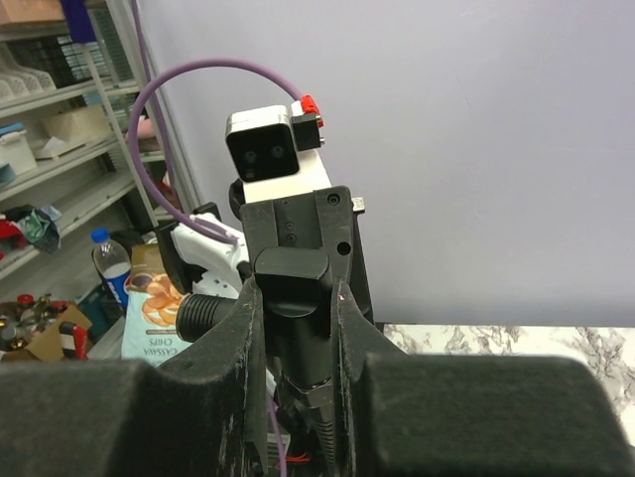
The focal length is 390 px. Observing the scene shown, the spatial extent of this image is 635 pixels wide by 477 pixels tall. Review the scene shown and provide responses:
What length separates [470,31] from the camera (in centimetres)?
51.4

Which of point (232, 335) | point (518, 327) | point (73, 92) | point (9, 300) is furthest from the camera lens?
point (73, 92)

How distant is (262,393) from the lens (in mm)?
95

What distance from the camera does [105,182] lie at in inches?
104.18

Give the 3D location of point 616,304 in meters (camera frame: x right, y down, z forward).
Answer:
(0.514, 0.111, 0.668)

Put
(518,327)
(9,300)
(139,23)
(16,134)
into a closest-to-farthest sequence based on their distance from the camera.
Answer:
1. (139,23)
2. (518,327)
3. (16,134)
4. (9,300)

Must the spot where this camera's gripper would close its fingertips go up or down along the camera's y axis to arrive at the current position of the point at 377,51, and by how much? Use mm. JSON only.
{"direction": "up", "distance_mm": 289}

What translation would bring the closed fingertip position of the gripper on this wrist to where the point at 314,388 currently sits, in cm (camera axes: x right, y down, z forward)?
(0.4, 3.8, 0.3)

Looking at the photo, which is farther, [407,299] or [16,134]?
[16,134]

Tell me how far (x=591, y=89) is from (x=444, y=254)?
1.054 feet

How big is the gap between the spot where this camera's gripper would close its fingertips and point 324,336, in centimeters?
2.4

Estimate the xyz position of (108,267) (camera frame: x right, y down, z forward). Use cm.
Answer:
(-45.0, 5.8, 82.2)

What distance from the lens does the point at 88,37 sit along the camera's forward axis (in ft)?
6.797

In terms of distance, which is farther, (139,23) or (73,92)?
(73,92)

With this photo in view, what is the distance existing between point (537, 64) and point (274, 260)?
1.809 feet

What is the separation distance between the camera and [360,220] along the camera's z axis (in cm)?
69.5

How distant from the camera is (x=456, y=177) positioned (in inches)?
24.33

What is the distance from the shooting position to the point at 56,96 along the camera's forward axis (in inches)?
81.56

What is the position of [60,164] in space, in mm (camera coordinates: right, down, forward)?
(-1378, -403, 2041)

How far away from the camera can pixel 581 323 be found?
2.296ft

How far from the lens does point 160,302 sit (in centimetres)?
72.0

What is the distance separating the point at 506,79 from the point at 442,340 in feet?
1.428

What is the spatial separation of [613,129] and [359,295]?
0.519m

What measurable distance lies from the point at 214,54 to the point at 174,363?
2.060 feet

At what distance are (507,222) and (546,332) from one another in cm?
21.0

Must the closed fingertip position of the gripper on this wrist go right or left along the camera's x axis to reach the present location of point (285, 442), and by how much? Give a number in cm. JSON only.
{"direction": "left", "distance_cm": 4.5}

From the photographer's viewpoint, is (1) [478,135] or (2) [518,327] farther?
(2) [518,327]
